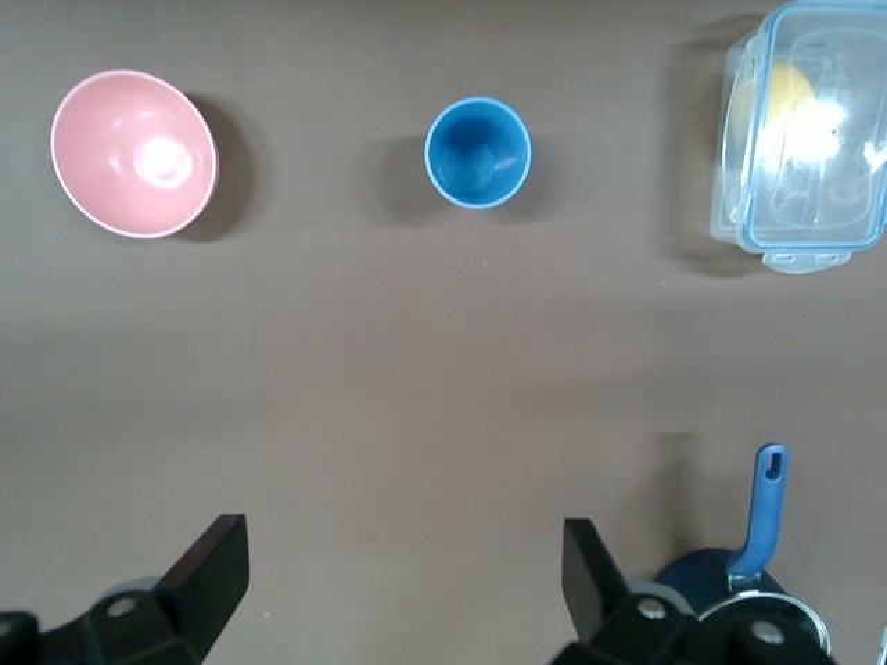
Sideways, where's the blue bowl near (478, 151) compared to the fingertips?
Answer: Right: 4.5 cm
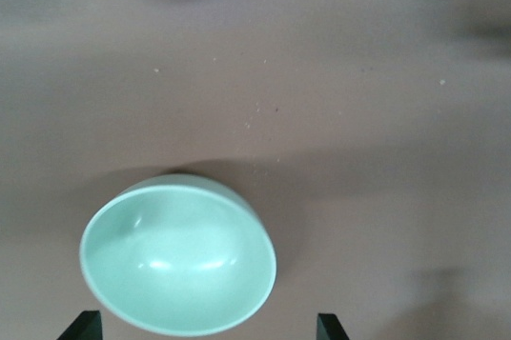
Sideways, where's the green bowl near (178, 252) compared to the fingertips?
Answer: Left: 3.6 cm
